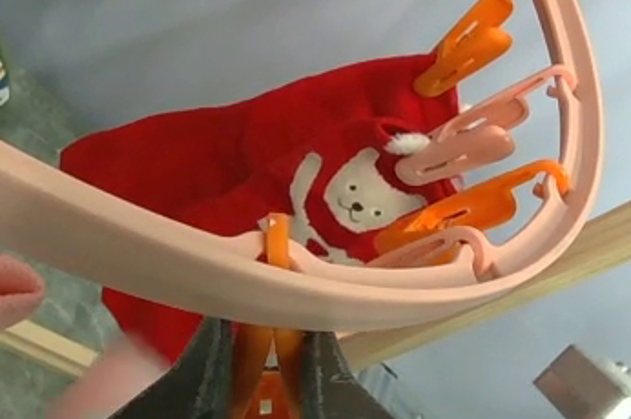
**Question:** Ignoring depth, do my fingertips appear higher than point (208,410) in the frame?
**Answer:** yes

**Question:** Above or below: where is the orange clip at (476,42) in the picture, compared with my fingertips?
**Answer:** above

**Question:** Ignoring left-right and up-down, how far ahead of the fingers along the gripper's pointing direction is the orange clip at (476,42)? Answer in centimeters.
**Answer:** 18.5 centimeters

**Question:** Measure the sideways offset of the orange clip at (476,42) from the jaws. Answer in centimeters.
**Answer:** right by 7.7 centimeters

